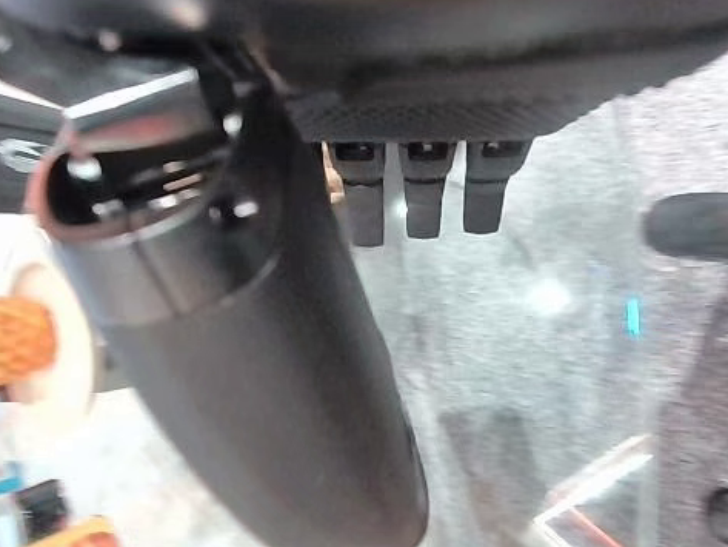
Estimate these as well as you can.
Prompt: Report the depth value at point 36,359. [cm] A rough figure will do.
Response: Somewhere near 54 cm.

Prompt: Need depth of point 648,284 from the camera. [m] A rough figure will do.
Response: Looks like 0.54 m.

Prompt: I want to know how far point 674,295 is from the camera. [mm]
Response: Point 674,295 sits about 529 mm away.

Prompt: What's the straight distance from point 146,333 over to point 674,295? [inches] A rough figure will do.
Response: 24 in or so.

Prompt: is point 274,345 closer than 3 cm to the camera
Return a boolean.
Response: false

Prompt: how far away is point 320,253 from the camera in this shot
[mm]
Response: The depth is 72 mm.

